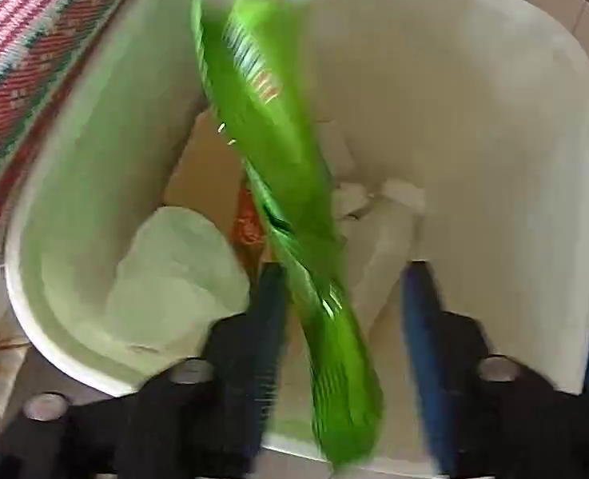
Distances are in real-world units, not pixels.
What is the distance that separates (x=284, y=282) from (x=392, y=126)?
0.267 m

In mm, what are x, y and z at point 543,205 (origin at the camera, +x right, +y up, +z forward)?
(129, 14, 237)

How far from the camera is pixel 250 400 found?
0.244ft

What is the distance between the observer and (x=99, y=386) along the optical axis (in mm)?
148

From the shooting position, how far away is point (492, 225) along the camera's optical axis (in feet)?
0.931

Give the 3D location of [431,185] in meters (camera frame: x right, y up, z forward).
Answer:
(0.106, 0.040, 0.376)

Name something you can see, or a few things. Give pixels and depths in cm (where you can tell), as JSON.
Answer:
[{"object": "green snack wrapper", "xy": [274, 157]}, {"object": "white trash bin", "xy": [522, 125], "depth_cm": 26.5}]

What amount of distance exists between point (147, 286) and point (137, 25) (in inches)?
4.42

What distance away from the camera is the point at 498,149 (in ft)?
0.960

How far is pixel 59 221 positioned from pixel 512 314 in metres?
0.211

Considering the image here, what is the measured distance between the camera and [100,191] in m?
0.202

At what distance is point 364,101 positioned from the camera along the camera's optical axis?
32.9 centimetres

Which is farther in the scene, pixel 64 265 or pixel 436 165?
pixel 436 165

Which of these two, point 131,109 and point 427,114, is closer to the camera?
point 131,109

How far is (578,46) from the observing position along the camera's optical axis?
220mm

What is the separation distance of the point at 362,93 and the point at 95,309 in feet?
0.723

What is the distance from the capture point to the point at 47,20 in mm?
124

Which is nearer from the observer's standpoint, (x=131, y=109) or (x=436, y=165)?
(x=131, y=109)
